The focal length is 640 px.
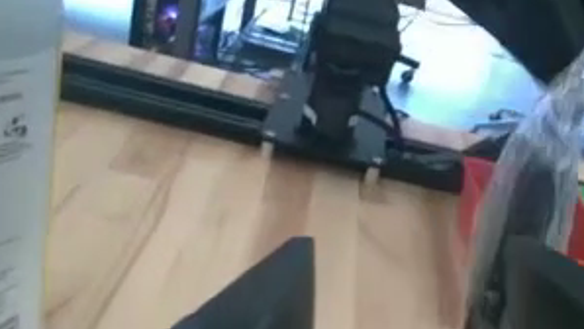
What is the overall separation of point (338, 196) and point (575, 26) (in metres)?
0.427

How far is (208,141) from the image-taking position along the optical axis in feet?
2.095

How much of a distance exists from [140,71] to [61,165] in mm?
190

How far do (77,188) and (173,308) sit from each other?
0.502 ft

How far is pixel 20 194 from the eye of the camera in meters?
0.286

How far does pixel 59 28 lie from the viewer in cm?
27.9

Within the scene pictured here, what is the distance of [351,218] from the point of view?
0.567m

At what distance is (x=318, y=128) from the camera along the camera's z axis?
0.643m

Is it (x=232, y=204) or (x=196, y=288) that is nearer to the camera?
(x=196, y=288)

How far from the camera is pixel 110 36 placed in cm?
309.3

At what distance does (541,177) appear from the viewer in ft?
0.484

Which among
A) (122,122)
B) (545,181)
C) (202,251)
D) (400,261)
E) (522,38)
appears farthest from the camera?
(122,122)

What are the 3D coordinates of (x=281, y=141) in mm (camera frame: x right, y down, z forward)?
(-9, -22, 627)

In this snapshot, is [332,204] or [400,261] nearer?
[400,261]

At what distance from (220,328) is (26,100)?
22.4cm

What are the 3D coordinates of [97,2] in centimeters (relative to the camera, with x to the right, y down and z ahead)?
(-101.0, -85.0, 344.0)

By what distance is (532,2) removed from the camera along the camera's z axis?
0.186 m

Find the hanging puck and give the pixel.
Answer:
(526,204)
